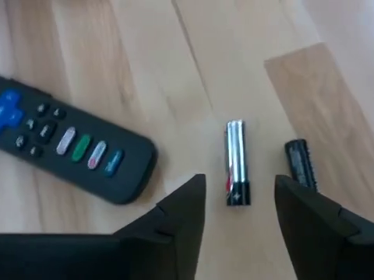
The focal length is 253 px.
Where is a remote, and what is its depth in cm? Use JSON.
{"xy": [54, 145], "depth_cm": 14.1}
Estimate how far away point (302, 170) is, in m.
0.142
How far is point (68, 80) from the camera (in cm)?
17.3
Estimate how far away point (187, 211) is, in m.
0.072
